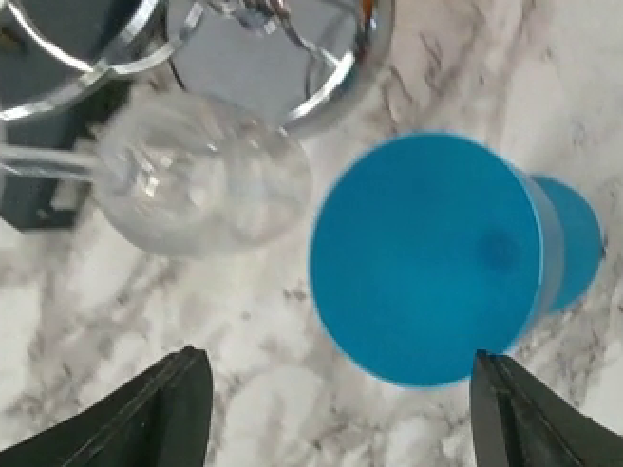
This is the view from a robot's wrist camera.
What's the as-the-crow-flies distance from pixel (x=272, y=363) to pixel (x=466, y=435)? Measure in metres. 0.128
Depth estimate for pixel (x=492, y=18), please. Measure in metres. 0.393
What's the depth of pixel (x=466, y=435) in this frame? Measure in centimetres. 40.3
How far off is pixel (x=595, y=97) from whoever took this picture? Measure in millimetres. 369
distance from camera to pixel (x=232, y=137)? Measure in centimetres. 30.4
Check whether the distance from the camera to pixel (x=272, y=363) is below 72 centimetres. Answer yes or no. Yes.
